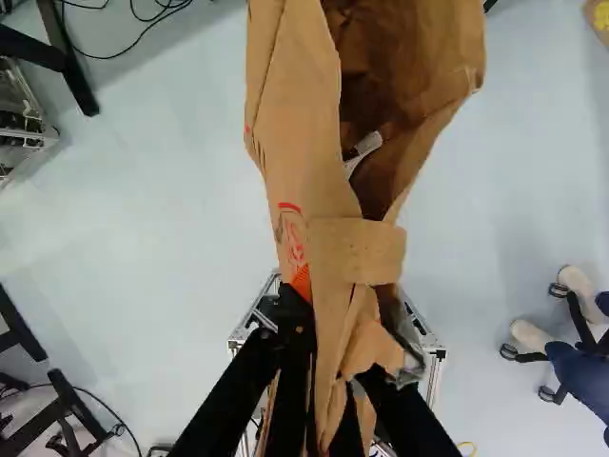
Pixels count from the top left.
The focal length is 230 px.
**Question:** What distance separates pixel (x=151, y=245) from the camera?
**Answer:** 1.156 m

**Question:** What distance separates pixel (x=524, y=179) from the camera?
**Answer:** 0.986 m

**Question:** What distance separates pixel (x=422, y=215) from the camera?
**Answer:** 1.041 m

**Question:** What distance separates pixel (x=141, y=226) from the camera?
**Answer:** 1.137 m

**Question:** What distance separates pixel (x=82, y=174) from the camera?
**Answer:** 1.094 m

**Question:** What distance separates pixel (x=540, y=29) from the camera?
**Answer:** 0.845 m

